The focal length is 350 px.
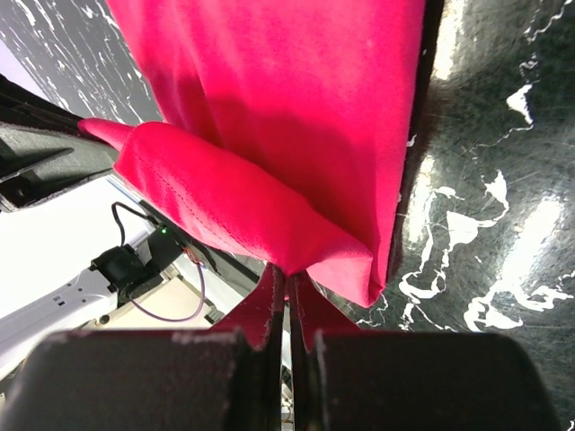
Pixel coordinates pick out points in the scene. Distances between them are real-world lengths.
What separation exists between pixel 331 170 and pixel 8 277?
33.87 inches

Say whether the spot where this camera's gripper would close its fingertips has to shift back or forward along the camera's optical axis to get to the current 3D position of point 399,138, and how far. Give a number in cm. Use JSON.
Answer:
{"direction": "back", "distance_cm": 2.0}

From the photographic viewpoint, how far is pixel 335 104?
0.14m

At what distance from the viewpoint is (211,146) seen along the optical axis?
0.582ft

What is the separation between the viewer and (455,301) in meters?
0.19

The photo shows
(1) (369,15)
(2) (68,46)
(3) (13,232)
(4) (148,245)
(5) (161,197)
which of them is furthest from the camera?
(3) (13,232)

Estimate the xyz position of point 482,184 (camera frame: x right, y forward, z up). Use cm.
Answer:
(6.9, 12.6, 1.3)

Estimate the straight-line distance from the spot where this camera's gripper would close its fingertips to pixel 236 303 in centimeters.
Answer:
61.1

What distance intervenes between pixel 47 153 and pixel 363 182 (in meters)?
0.19

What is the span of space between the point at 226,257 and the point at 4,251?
0.54 meters

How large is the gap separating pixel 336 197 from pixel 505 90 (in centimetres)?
9.4

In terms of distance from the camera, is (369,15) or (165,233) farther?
(165,233)

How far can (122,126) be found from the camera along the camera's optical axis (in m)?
0.21

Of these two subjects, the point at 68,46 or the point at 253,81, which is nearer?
the point at 253,81

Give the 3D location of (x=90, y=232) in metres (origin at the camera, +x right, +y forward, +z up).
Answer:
(-0.491, 0.854, -0.031)

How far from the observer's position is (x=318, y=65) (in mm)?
129

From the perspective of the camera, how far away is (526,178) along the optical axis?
113 mm

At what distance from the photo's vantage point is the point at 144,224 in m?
0.69

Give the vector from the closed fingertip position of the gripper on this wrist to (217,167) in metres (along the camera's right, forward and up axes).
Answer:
(-0.032, 0.014, 0.043)

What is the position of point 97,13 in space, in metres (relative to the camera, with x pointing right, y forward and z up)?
(-0.134, 0.241, 0.143)

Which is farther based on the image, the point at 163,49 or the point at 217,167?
the point at 163,49

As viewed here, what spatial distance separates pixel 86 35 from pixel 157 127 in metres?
0.17

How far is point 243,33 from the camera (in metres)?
0.14

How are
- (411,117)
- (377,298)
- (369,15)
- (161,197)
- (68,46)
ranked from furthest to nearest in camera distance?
(68,46) > (377,298) > (161,197) > (411,117) > (369,15)

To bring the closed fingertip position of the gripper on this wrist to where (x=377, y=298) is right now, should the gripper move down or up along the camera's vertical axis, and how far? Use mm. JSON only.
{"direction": "down", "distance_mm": 38}

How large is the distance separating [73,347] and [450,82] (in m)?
0.12

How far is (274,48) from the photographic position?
0.443 ft
